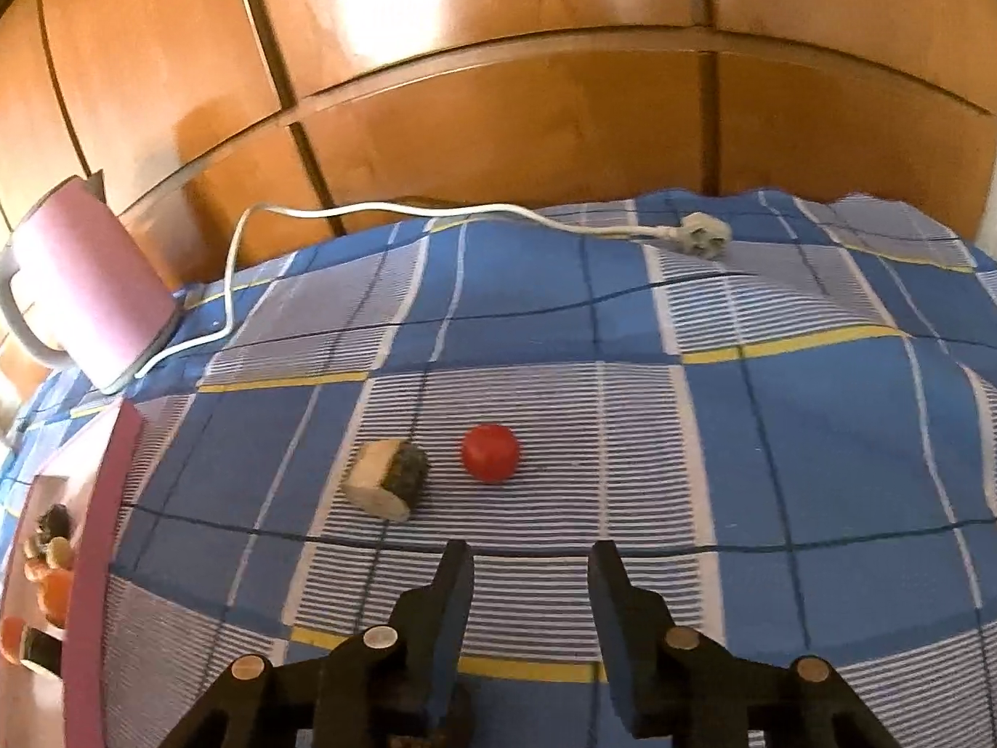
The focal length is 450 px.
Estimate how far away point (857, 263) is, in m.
0.253
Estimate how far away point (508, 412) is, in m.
0.216
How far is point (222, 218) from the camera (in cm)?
38.8
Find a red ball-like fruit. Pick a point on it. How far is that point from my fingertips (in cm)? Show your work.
Where the fingertips would meet: at (532, 556), depth ≈ 12.9 cm
Red ball-like fruit: at (490, 451), depth ≈ 18.0 cm
Forward = object depth - fingertip depth = 18.0 - 12.9 = 5.1 cm
Right of the fingertips ≈ -1.7 cm
Down from the fingertips ≈ -2.9 cm
Total distance = sqrt(forward^2 + right^2 + down^2) = sqrt(5.1^2 + (-1.7)^2 + (-2.9)^2) = 6.1 cm
